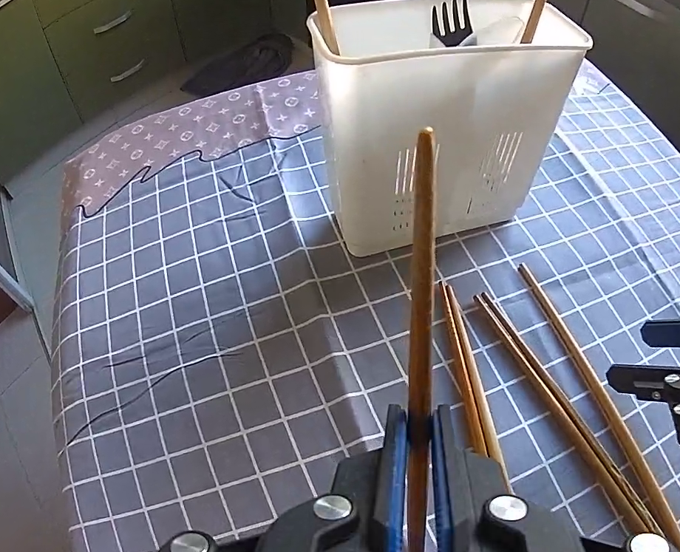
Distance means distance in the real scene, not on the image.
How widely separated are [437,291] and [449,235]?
48 mm

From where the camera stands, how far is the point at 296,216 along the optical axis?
1.111 ft

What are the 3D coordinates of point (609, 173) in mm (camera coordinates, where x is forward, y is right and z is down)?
(354, 240, -99)

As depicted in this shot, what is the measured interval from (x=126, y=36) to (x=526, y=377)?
172.2 cm

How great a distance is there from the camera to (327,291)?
30.3 centimetres

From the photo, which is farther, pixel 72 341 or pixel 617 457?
pixel 72 341

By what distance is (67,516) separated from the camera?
22.9cm

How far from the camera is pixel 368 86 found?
0.631 feet

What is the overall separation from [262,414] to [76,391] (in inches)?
5.56

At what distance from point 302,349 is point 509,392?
0.13 m

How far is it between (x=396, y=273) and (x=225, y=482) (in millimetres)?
175

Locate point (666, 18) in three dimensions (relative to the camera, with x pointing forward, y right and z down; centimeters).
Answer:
(56.5, 55.6, -48.8)

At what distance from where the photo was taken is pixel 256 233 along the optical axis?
334mm

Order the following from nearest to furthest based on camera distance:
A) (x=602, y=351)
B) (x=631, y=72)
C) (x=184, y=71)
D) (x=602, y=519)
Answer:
(x=602, y=519), (x=602, y=351), (x=631, y=72), (x=184, y=71)

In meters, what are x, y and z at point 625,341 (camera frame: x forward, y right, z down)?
(0.267, 0.196, 0.043)

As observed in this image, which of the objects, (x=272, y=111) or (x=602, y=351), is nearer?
(x=602, y=351)

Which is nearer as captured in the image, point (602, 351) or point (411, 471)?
point (411, 471)

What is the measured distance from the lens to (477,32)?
0.779ft

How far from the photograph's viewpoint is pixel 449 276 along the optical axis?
0.996 ft

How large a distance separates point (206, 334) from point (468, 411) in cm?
17.4

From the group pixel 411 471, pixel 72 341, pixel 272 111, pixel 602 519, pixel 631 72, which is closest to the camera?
pixel 411 471

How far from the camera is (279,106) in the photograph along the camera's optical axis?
414 millimetres

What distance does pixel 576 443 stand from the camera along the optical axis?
23.2 centimetres
